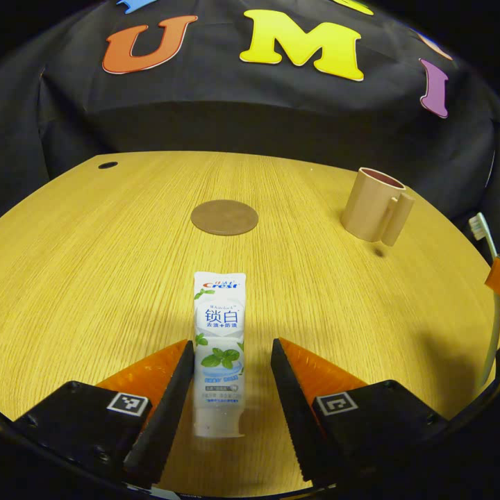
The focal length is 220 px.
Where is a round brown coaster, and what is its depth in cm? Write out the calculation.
Pixel: (224, 217)
Endpoints: (190, 217), (257, 217)
Apparent span = 257 - 190 = 67 px
Real span: about 9.2 cm
Distance from the camera = focal length * real span / apparent span = 220 * 9.2 / 67 = 30.2 cm
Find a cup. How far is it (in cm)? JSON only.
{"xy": [376, 205], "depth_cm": 23.4}
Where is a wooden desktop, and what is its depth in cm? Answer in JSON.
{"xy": [72, 278], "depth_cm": 19.0}
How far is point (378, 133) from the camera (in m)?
0.46
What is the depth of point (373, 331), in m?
0.17
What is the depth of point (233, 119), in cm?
48.6
